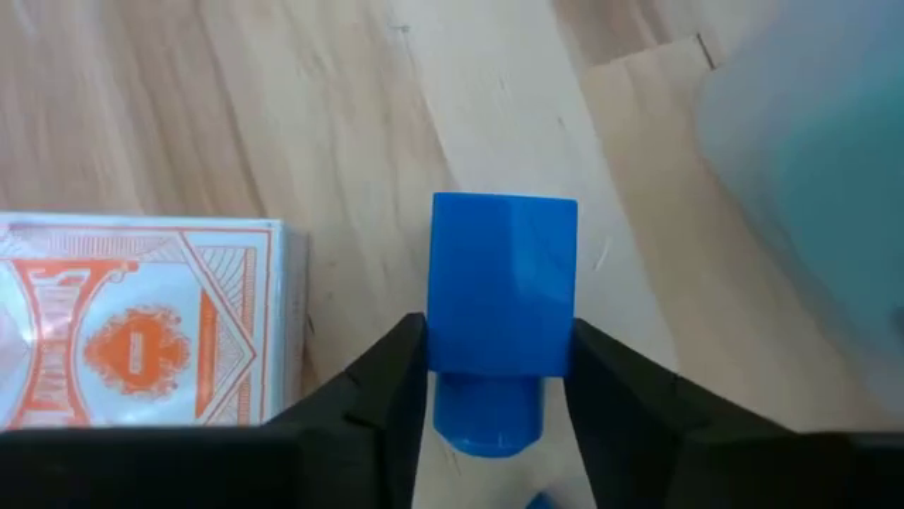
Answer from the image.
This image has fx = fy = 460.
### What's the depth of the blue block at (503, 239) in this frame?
0.099 meters

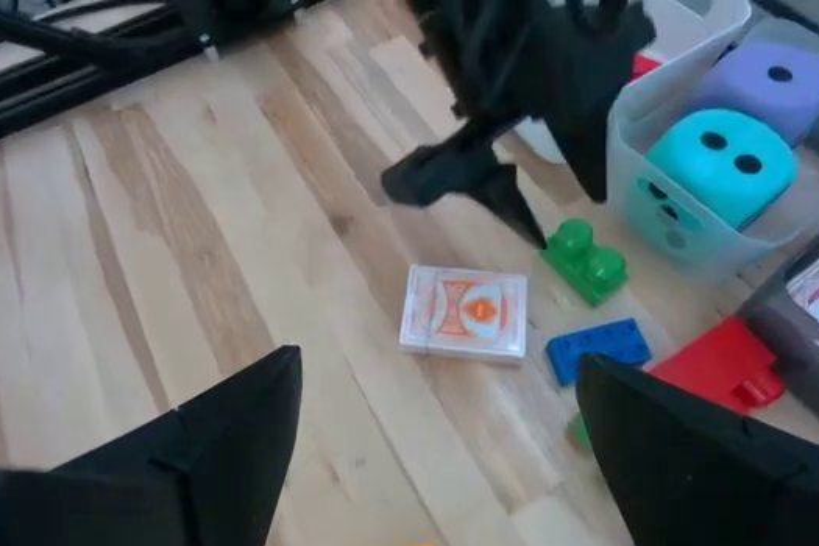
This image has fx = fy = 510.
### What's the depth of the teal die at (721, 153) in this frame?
0.347 meters

